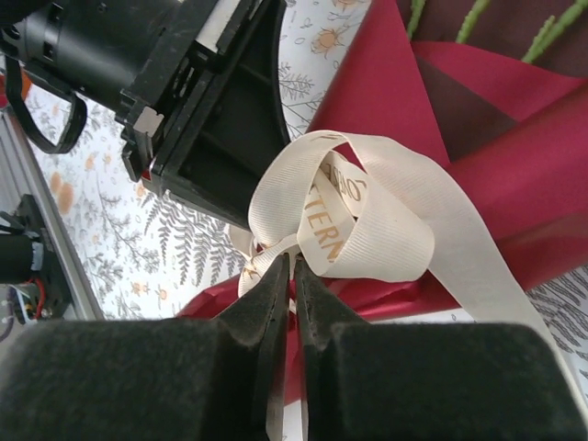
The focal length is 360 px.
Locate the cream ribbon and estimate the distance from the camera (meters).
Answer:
(386, 211), 0.114 meters

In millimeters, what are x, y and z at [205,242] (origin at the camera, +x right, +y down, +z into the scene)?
(-74, 19, 296)

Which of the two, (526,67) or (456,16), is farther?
(456,16)

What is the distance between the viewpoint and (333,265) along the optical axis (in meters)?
0.118

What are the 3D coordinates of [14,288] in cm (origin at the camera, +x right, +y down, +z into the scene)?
(-38.8, 9.6, 49.3)

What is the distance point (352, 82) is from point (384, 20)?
0.112 ft

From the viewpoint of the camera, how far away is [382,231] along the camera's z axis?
11.2 centimetres

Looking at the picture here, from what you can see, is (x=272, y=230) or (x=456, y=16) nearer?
(x=272, y=230)

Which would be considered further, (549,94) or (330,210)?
(549,94)

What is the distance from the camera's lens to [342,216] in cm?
13.3

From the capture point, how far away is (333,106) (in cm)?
18.0

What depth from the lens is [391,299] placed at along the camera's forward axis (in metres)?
0.161

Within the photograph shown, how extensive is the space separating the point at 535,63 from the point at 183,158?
0.548ft

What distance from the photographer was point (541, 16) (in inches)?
6.58

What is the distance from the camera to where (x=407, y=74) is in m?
0.169

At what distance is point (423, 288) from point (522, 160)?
0.069 metres

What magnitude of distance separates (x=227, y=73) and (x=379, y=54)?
7.6 cm

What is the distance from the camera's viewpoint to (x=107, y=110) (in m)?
0.410
